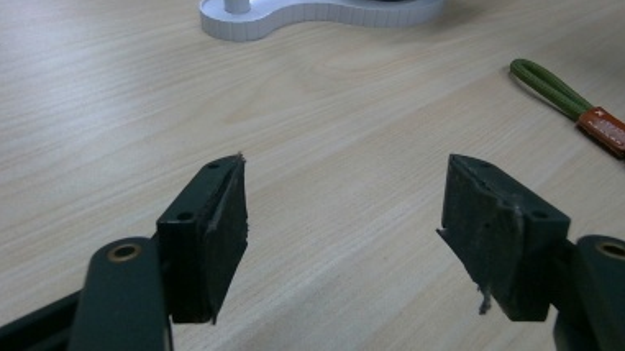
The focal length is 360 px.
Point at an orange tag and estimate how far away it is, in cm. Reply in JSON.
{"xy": [597, 122], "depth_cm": 22.1}
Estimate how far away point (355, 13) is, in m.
0.296
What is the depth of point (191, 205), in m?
0.073
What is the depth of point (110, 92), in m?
0.212
